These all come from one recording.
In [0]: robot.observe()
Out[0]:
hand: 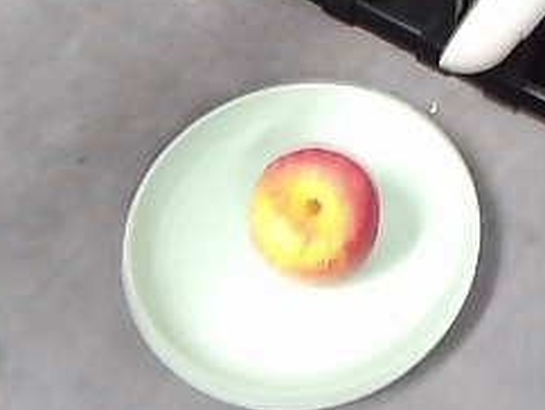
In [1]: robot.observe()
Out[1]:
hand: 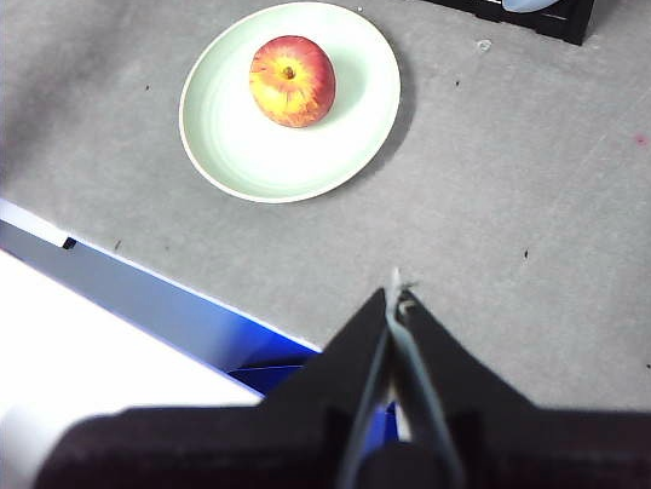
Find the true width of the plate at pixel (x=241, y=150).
199 mm

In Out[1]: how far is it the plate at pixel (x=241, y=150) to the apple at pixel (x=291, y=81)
88 mm

